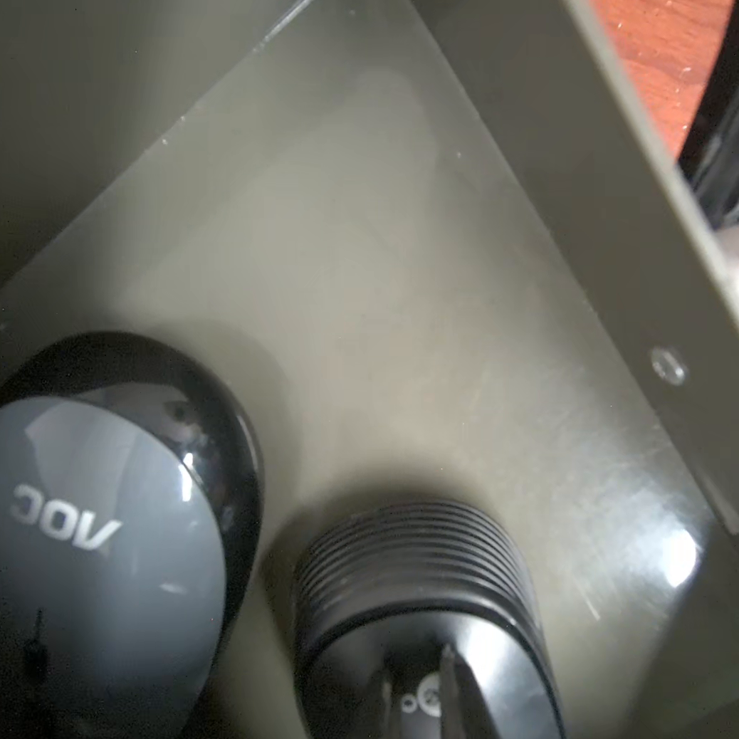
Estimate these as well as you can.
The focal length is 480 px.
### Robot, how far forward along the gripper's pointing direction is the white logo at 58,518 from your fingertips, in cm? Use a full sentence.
In the pointing direction, the distance still to close between the jaws and the white logo at 58,518 is 1.1cm.

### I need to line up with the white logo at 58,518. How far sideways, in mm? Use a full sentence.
For the fingers to line up with the white logo at 58,518, the hand should shift 71mm to the left.

